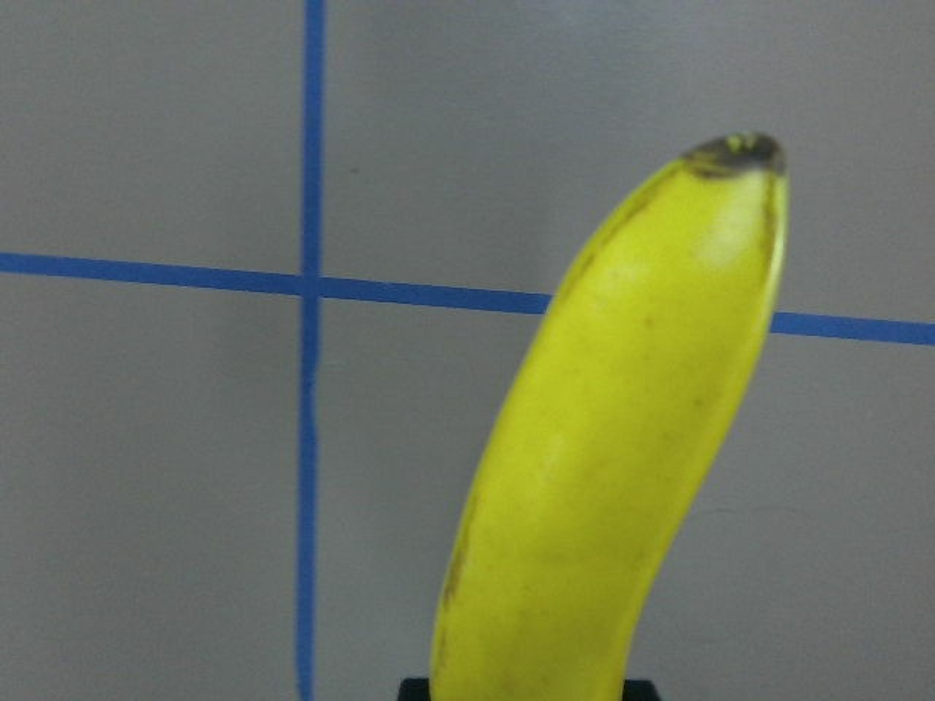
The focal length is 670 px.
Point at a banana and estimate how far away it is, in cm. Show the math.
Pixel: (628, 390)
Edges: (513, 382), (710, 463)
Size in pixels = sqrt((710 - 513)^2 + (463 - 382)^2) = 213 px
Real size ≈ 3.5 cm
Depth = focal length * real size / size in pixels = 670 * 3.5 / 213 = 11.0 cm
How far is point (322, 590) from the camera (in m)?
0.36
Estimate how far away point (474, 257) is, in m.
0.33
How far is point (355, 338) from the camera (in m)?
0.34
